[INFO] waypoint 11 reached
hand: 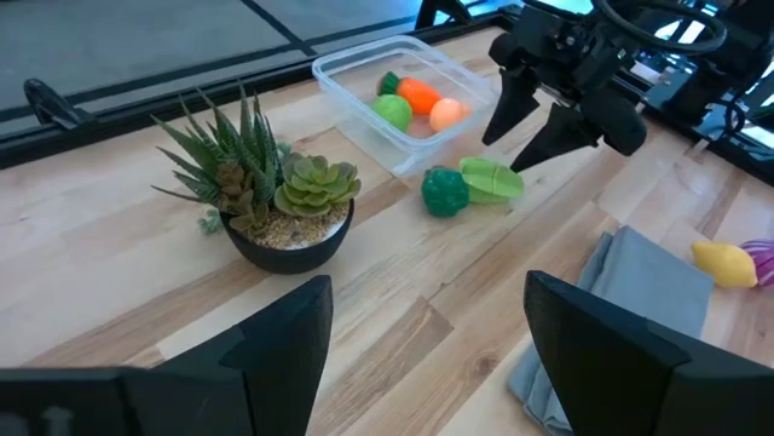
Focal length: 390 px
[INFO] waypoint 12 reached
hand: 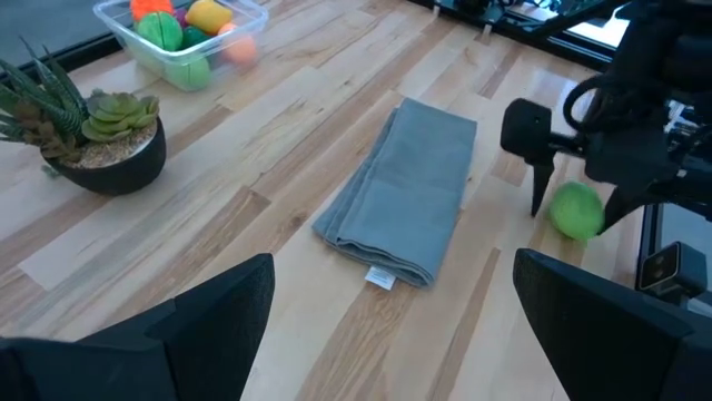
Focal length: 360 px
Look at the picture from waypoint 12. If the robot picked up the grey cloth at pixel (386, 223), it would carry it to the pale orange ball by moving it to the left in the frame.
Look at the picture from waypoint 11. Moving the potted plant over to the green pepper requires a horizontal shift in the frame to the right.
